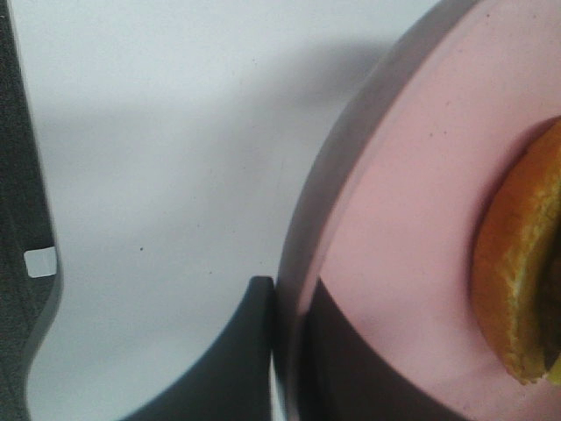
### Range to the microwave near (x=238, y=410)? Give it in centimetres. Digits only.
Not in frame.

### How far does the camera sit from the plate near (x=403, y=219)? Give it in centimetres. Digits only.
11.5

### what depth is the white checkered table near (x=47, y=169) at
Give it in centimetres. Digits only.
Not in this picture.

